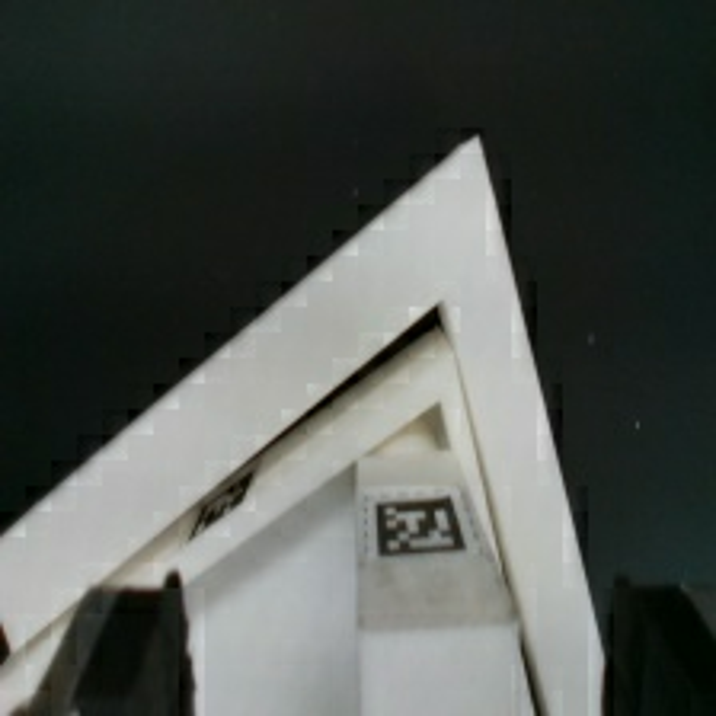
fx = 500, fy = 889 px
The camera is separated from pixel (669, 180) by 0.176 metres.
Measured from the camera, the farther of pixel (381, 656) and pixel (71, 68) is pixel (71, 68).
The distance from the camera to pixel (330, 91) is 0.173 metres.
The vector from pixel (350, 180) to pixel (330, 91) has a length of 0.018 metres.
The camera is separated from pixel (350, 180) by 0.176 metres.
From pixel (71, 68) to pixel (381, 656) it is 0.154 metres.
